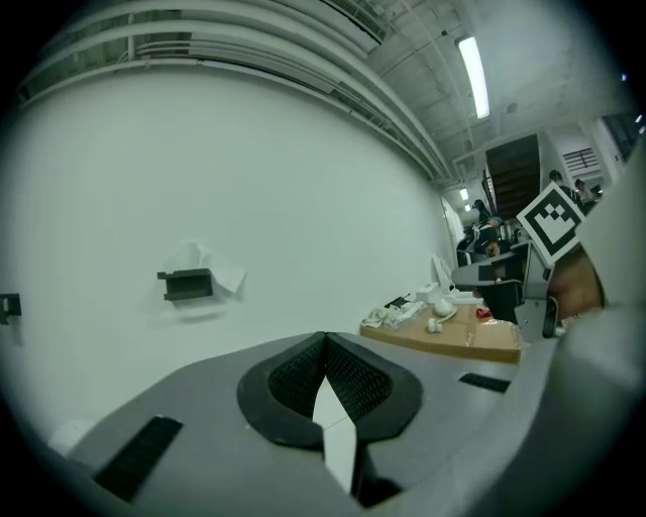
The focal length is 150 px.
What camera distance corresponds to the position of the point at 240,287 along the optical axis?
1.831 feet

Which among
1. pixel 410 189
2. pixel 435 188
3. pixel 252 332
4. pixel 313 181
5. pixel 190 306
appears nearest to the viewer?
pixel 190 306

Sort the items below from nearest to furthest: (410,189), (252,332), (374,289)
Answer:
(252,332)
(374,289)
(410,189)

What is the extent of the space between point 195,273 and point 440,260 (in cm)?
251.5

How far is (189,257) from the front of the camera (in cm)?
41.1

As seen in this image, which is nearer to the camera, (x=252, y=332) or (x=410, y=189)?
(x=252, y=332)

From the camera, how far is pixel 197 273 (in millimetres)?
404

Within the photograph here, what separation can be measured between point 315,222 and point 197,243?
1.854 ft

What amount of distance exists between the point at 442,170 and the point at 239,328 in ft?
12.687

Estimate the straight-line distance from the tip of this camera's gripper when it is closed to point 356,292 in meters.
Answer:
0.855

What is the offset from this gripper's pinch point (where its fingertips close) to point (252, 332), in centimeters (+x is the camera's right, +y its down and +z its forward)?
(-30.2, 25.5, 44.5)

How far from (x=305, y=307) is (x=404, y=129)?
222.0cm

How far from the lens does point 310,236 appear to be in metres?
0.785

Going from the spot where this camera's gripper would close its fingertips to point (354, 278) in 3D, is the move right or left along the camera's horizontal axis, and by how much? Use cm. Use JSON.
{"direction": "right", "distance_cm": 17.9}

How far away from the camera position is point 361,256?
100.0 centimetres

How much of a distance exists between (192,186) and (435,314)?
149.1cm

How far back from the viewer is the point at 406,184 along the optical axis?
176.3 cm

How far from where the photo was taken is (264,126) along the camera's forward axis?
70.3 cm

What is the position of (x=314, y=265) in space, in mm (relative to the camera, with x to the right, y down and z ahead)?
(-53, 39, 777)

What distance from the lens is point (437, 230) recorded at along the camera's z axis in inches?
91.76

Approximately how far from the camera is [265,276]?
62.5 cm

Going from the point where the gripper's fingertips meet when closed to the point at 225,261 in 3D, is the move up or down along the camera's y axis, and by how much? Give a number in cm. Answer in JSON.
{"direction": "up", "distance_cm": 4.0}

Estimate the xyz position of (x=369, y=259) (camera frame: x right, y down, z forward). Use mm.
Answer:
(318, 10, 1048)

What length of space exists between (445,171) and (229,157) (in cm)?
364.8

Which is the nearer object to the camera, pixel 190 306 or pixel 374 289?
pixel 190 306

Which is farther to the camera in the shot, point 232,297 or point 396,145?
point 396,145

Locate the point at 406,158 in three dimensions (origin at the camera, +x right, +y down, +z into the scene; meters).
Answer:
(1.324, -1.619, 2.050)
